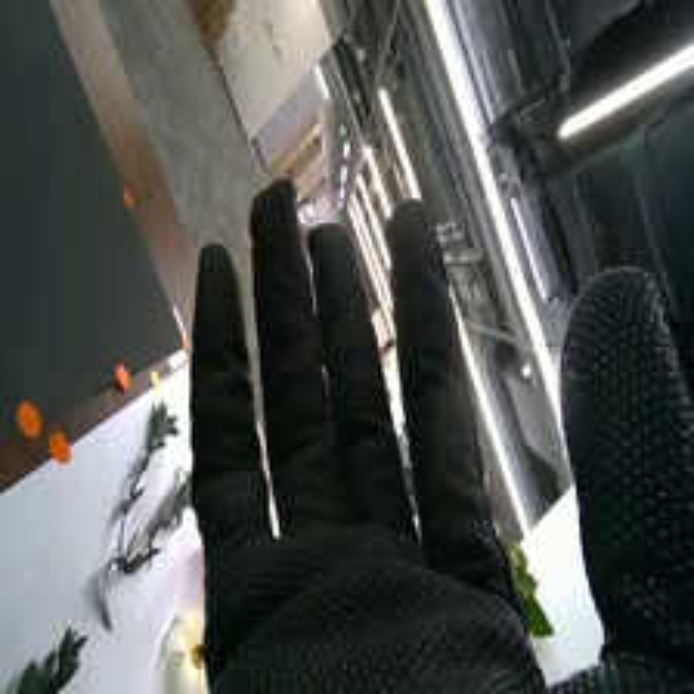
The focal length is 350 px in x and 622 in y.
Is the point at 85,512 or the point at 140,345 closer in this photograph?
the point at 85,512

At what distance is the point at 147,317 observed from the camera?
0.34 m

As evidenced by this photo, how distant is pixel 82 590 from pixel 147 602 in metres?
0.04

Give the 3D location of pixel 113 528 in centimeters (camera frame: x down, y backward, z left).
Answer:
(6.6, -22.3, 15.3)

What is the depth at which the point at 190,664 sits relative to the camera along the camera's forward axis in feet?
0.77

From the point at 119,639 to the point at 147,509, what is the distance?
0.06 meters

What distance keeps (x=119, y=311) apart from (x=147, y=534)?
12.3cm

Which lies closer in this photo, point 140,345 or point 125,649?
point 125,649

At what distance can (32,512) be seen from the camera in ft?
0.60

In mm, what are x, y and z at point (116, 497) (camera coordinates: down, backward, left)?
(58, -234, 158)

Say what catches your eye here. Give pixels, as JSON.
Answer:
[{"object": "pale blossom", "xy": [190, 642]}]

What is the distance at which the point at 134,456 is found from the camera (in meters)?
0.26

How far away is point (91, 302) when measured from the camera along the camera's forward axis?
277mm

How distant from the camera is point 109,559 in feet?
0.70

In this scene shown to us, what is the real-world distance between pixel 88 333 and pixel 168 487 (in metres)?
0.09

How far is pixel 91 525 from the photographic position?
21.1 centimetres

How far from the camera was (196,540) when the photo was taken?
0.29 metres
